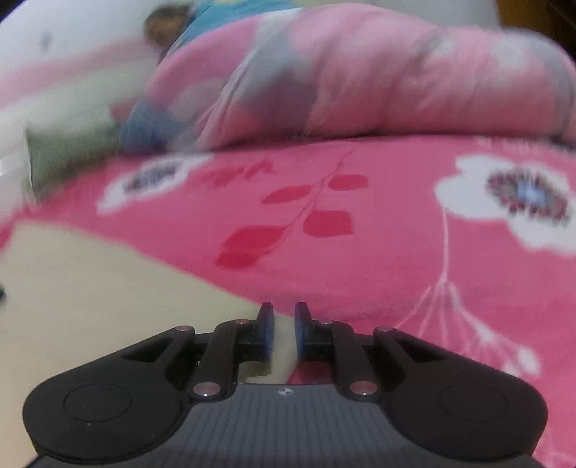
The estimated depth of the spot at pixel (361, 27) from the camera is 0.332 metres.
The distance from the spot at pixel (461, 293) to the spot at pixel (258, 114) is 0.417 metres.
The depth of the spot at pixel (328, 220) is 0.237 metres.
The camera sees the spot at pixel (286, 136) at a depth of 0.460 metres.
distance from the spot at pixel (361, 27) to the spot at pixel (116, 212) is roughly 0.511 metres
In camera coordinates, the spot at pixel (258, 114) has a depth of 0.423 metres.
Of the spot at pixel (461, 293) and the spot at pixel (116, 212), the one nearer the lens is the spot at pixel (461, 293).
